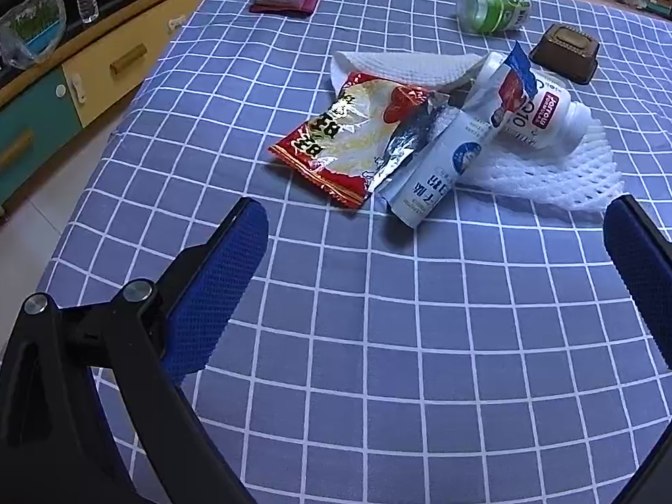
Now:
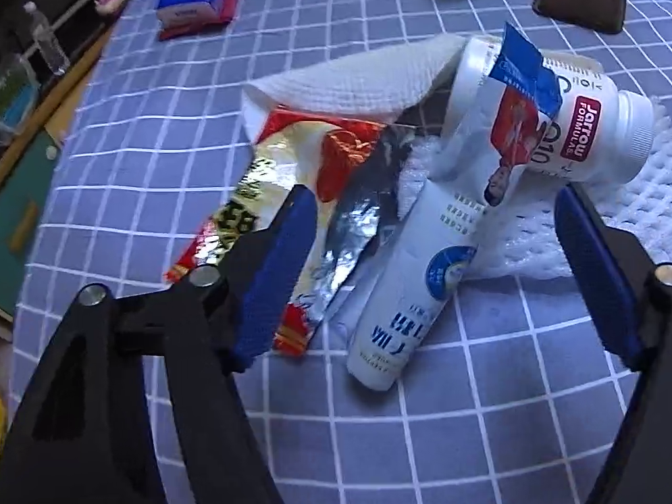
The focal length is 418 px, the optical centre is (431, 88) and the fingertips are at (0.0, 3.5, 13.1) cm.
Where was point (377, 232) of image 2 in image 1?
[413, 152]
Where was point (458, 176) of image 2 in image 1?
[478, 108]
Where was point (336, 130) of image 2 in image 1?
[402, 86]
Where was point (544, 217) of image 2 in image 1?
[516, 161]
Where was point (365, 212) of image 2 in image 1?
[408, 138]
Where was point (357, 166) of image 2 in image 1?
[413, 107]
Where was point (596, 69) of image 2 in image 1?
[559, 85]
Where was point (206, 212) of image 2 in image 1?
[296, 122]
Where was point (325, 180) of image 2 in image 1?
[390, 113]
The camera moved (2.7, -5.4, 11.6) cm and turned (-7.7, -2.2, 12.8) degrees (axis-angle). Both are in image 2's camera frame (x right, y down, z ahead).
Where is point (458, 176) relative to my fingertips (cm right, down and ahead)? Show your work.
Match in image 1: (478, 108)
Lens distortion: small
Without the rotation = (478, 108) rotated by (7.7, 2.2, -12.8) degrees = (491, 39)
Disparity in y = 39 - 176 = -137 px
Pixels from centre = 39 - 88 = -49 px
Depth = (focal length * move down - pixels from centre * move ahead) / disparity = (418 * (-5.4) - (-49) * 11.6) / (-137) = (-2257.2 - (-568.4)) / (-137) = -1688.8 / (-137) = 12.3 cm
Right of the camera = (x - centre x) * depth / focal length = (458 - 431) * 12.3 / 418 = 0.8 cm
Down from the camera = (y - centre y) * depth / focal length = (176 - 88) * 12.3 / 418 = 2.6 cm
Offset = (right, down, depth) - fingertips = (0.8, 2.6, 12.3) - (0.0, 3.5, 13.1) = (0.8, -0.9, -0.8) cm
Between the fingers? maybe
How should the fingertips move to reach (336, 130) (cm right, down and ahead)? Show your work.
Match in image 1: (402, 86)
Lens distortion: small
Without the rotation = (402, 86) rotated by (7.7, 2.2, -12.8) degrees = (412, 35)
Disparity in y = 35 - 130 = -95 px
Pixels from centre = 35 - 88 = -53 px
Depth = (focal length * move down - pixels from centre * move ahead) / disparity = (418 * (-5.4) - (-53) * 11.6) / (-95) = (-2257.2 - (-614.8)) / (-95) = -1642.4 / (-95) = 17.3 cm
Right of the camera = (x - centre x) * depth / focal length = (336 - 431) * 17.3 / 418 = -3.9 cm
Down from the camera = (y - centre y) * depth / focal length = (130 - 88) * 17.3 / 418 = 1.7 cm
Offset = (right, down, depth) - fingertips = (-3.9, 1.7, 17.3) - (0.0, 3.5, 13.1) = (-3.9, -1.8, 4.2) cm
Between the fingers? no
